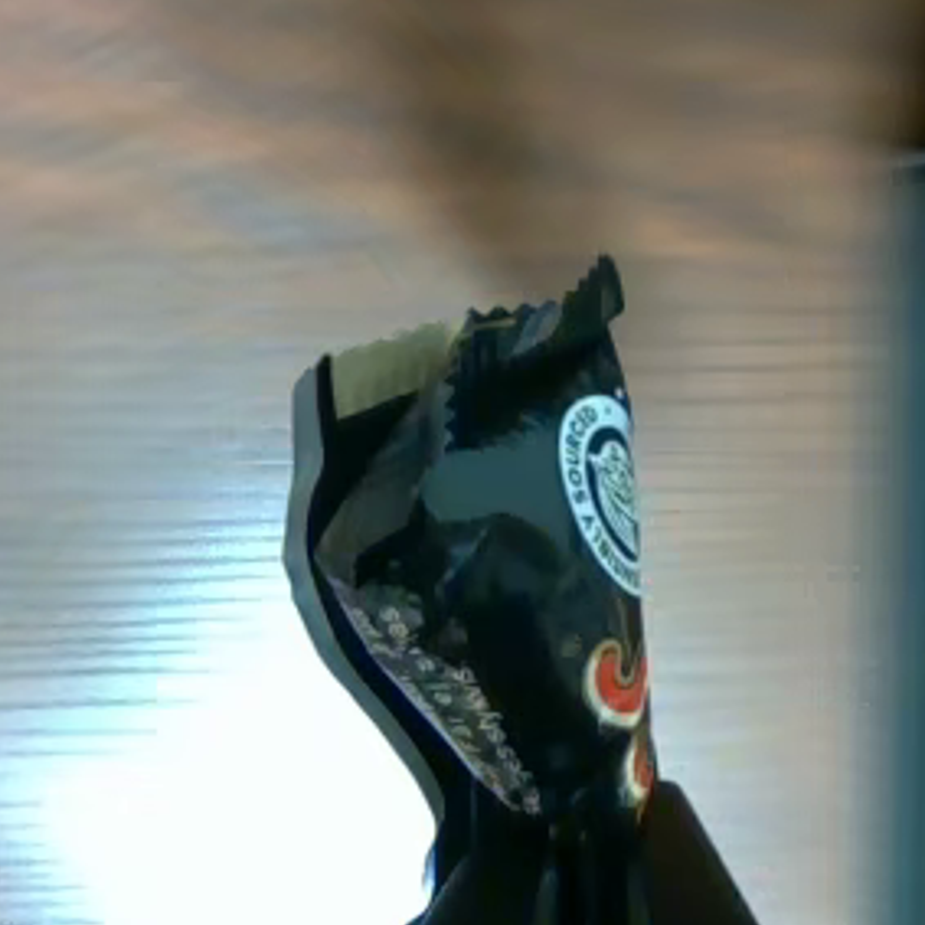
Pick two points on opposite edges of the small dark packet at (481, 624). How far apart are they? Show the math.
True span ≈ 3.6 cm
Endpoints: (464, 323), (491, 793)
Span in pixels = √((491 − 464)² + (793 − 323)²) = 471 px
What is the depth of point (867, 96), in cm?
19.4
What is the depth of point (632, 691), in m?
0.079
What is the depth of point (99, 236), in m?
0.175
